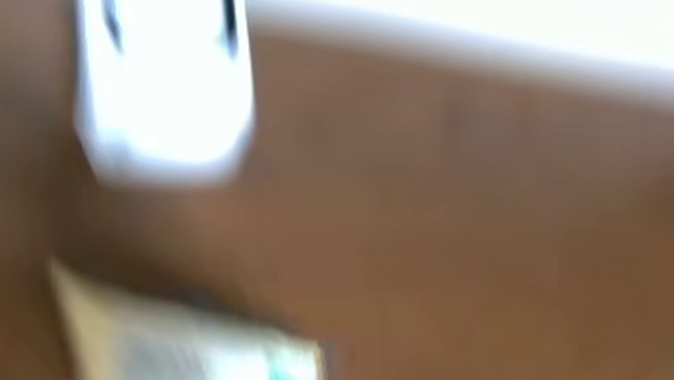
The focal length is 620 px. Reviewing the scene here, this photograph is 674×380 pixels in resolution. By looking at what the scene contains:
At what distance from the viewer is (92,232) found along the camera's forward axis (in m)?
0.340

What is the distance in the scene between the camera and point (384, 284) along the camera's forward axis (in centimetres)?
42.3

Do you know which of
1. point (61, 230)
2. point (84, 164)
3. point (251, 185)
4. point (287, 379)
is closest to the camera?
point (287, 379)

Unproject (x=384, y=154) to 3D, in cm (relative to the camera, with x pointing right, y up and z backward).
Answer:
(3.7, 2.7, -49.6)

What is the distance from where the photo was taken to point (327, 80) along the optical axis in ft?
1.686

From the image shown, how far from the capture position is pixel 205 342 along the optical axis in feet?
0.848

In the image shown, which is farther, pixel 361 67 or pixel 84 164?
pixel 361 67

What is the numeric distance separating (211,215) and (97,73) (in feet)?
0.357

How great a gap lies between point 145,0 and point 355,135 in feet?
0.670

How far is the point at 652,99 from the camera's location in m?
0.734

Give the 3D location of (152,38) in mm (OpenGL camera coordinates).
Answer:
(-102, 83, -340)

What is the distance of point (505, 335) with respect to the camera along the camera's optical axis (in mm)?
451

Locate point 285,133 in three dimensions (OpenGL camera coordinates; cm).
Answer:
(-3.9, 4.1, -45.7)

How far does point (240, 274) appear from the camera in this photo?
1.219 feet

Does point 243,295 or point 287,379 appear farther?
point 243,295

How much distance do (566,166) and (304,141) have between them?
293 millimetres

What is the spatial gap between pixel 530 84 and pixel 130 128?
1.556 ft

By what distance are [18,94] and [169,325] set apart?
0.199 m

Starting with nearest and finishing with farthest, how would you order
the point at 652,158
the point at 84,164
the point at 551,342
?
the point at 84,164 < the point at 551,342 < the point at 652,158

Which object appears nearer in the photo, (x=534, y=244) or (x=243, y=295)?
(x=243, y=295)

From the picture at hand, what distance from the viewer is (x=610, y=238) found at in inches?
23.03

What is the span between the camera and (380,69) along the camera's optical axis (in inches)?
21.93

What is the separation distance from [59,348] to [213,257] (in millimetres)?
104
